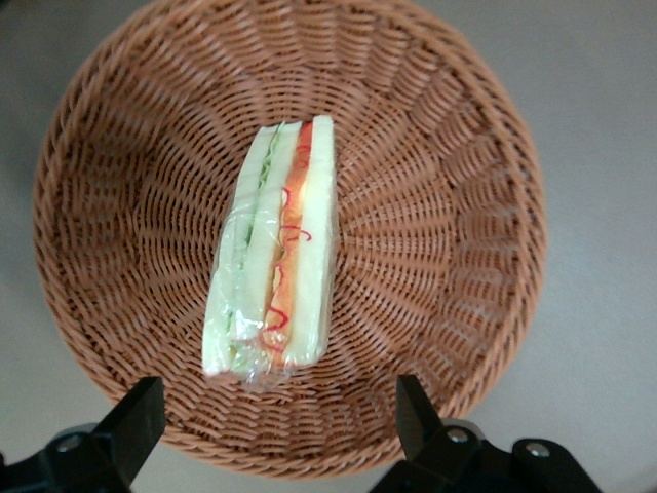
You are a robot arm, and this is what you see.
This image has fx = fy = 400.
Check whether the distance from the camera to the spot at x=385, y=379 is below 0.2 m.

no

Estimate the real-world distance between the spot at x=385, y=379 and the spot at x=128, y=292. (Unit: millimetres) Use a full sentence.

The Euclidean distance from the spot at x=385, y=379 to the spot at x=128, y=292 measures 184 mm.

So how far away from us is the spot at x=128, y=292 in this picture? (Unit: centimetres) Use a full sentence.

In this image, the depth of the spot at x=128, y=292 is roughly 26.8 cm.

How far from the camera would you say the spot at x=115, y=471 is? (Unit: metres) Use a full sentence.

The spot at x=115, y=471 is at a depth of 0.090 m.

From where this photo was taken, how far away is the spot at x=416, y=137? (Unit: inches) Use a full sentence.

The camera is separated from the spot at x=416, y=137 by 9.9 in.

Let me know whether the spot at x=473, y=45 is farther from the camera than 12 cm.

yes

